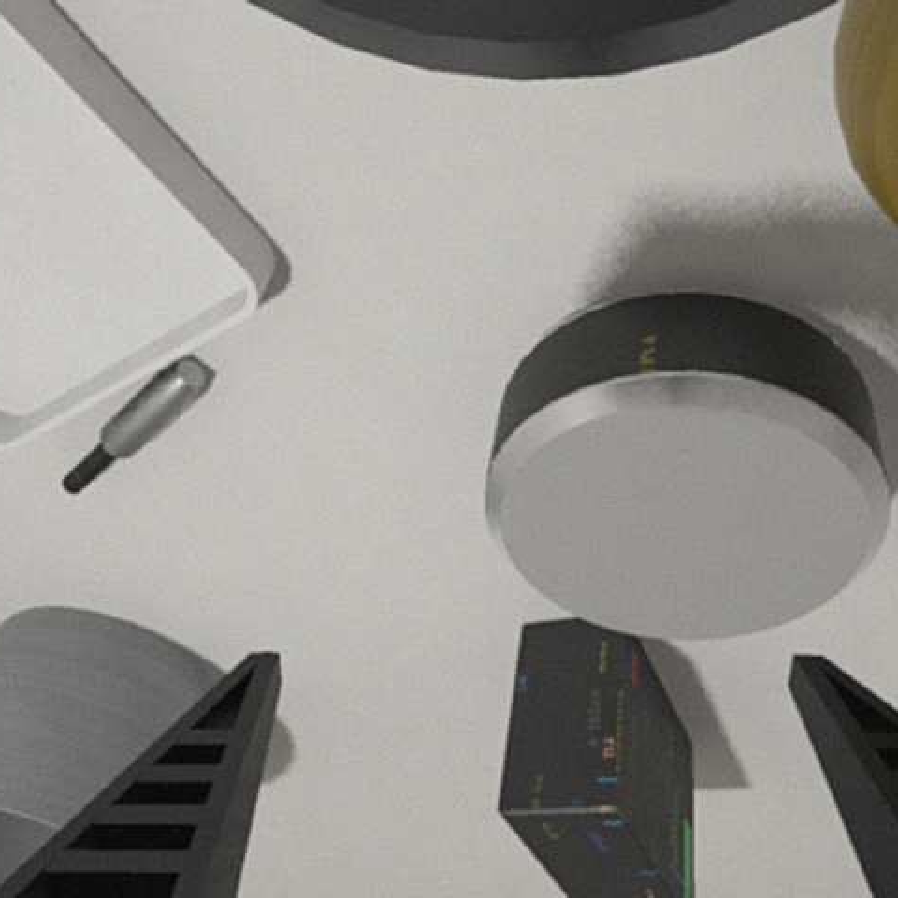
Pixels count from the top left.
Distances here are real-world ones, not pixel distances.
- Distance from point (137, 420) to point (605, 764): 15.1 cm
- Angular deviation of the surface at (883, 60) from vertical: 27°
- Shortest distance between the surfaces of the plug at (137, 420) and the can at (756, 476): 7.4 cm
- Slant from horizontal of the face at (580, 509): 0°
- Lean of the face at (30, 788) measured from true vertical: 0°
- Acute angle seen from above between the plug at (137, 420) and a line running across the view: 47°
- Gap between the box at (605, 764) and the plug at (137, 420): 12.2 cm
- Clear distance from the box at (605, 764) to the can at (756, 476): 3.4 cm
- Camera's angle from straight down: 47°
